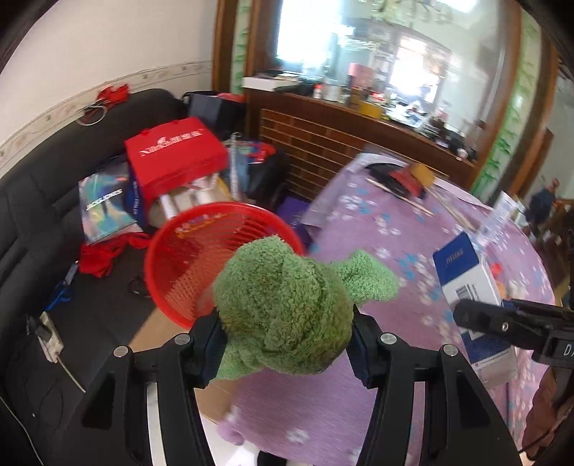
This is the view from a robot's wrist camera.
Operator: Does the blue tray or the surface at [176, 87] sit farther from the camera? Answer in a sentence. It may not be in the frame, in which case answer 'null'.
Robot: null
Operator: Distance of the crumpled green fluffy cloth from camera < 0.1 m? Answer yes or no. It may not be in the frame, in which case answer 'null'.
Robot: yes
